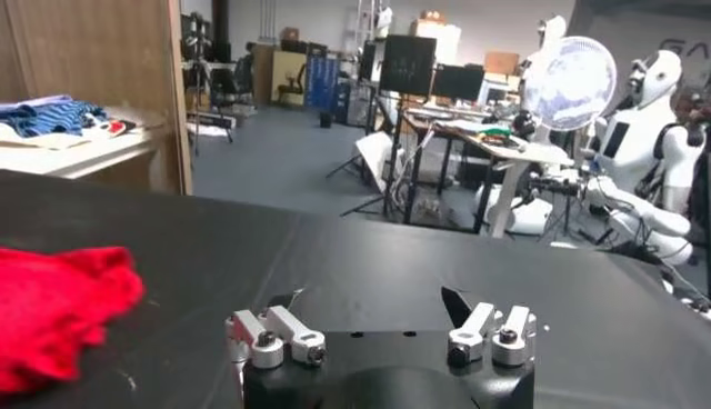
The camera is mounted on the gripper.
Query: Give me the difference in range between point (382, 215) and point (682, 317), the first being farther. Reply in plain English.
Result: Seen from the camera, point (382, 215) lies further off than point (682, 317) by about 199.7cm.
Query: Which sits in front relative to the camera, point (154, 207) or point (139, 258)? Reply in plain English.
Result: Comparing point (154, 207) and point (139, 258), the smaller distance from the camera belongs to point (139, 258).
Query: For this image, is point (556, 107) less than 300cm away from the camera?
Result: Yes.
Query: What is the distance between point (382, 215) and point (682, 317), measured point to point? Reply in plain English.
Result: distance from point (382, 215) to point (682, 317) is roughly 202.0cm
Query: Tell me how far it is between point (556, 107) and point (154, 207). Reply in plain English.
Result: Point (556, 107) and point (154, 207) sit about 146.1cm from each other.
Query: From the camera, how far is point (632, 342)? Reply in plain English.
Result: Point (632, 342) has a depth from the camera of 44.0cm.
Query: From this vantage point, how far off is point (328, 293)? Reply in plain English.
Result: Point (328, 293) is at a depth of 45.9cm.
Query: Give me the direct distance from point (328, 293) to point (139, 258). Reply in plain English.
Result: The distance of point (328, 293) from point (139, 258) is about 25.4cm.
